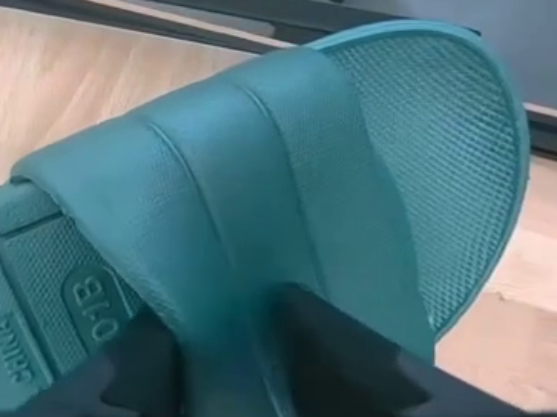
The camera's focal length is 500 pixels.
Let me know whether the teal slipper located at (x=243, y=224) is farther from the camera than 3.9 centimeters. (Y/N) Y
